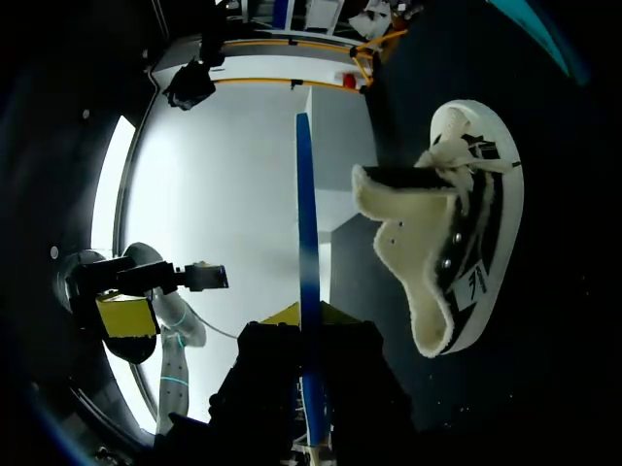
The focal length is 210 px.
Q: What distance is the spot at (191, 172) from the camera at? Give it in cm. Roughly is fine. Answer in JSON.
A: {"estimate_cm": 150}
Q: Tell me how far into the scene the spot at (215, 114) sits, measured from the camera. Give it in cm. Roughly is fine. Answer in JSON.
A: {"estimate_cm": 162}
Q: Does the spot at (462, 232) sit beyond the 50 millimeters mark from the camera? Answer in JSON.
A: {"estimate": true}
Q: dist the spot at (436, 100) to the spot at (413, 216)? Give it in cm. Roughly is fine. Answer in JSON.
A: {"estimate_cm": 19}
